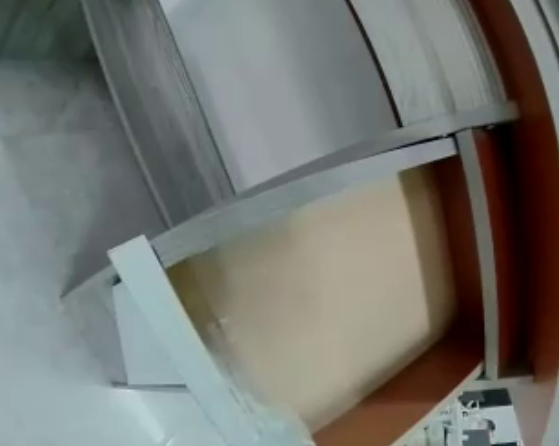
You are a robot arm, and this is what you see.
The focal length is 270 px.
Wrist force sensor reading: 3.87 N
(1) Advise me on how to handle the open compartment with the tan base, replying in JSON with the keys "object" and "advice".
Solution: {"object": "open compartment with tan base", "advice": "Move slowly and keep clear of the rim and side panels to avoid bumping or scraping them."}
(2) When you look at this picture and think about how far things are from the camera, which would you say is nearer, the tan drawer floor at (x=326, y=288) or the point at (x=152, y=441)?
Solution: the tan drawer floor at (x=326, y=288)
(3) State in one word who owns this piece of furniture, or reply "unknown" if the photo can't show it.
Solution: Unknown
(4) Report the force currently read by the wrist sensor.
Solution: 3.87 N
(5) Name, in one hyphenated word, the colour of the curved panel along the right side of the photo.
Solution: Reddish-brown
